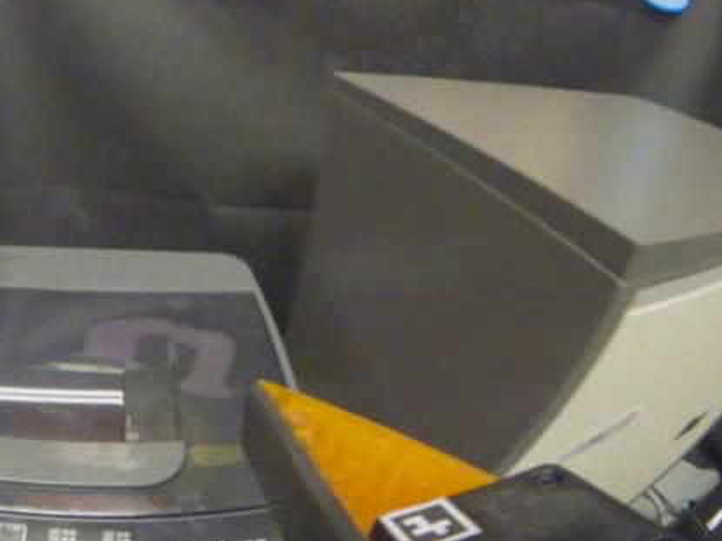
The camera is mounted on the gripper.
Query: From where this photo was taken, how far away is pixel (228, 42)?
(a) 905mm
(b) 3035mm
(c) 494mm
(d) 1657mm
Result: c
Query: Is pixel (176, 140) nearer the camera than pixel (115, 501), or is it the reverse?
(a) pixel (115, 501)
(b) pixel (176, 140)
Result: a
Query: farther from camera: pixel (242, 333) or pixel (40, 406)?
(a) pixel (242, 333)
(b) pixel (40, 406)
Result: a
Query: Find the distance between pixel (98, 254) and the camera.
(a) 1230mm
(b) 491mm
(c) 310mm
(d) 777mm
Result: b
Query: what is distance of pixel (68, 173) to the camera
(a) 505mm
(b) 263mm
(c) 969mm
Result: a
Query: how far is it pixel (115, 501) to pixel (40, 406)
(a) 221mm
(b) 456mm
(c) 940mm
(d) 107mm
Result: d
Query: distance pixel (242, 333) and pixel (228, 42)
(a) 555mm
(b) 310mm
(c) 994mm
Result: b
